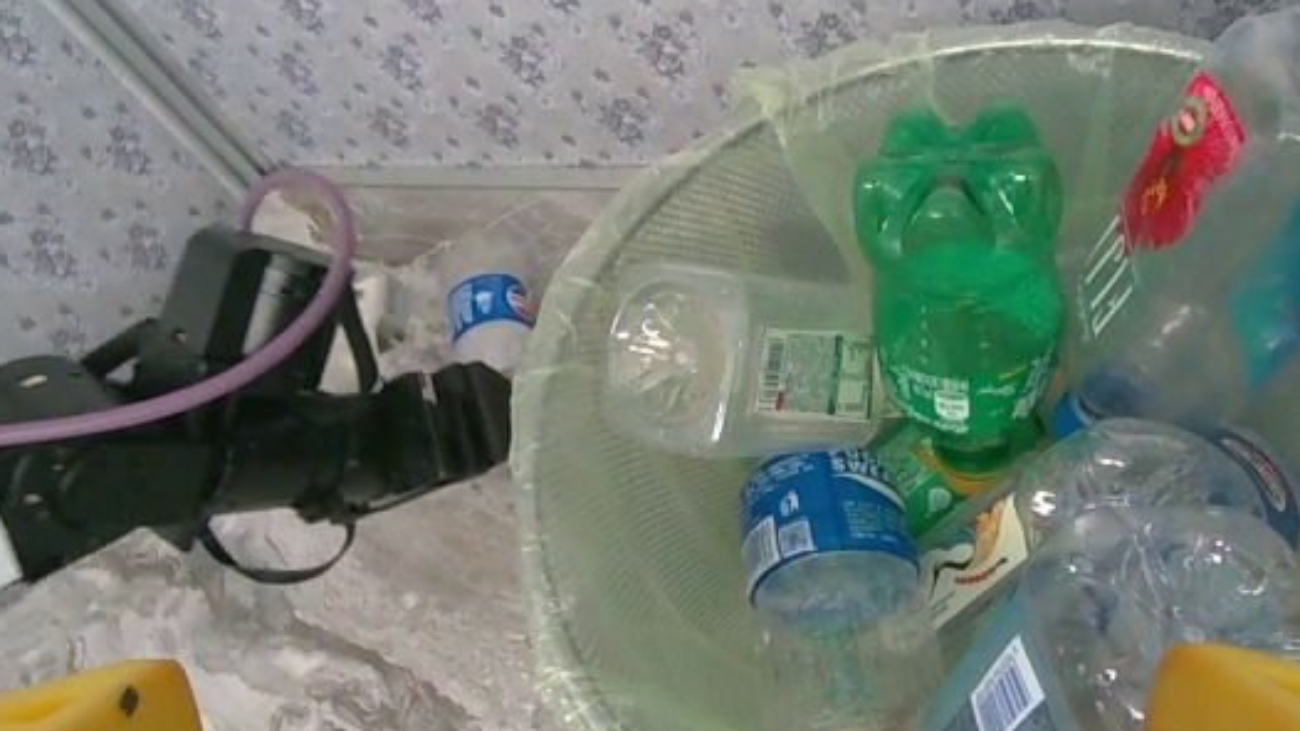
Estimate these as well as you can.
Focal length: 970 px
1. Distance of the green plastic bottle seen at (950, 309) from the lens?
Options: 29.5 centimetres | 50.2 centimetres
29.5 centimetres
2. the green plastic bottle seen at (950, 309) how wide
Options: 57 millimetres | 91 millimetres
57 millimetres
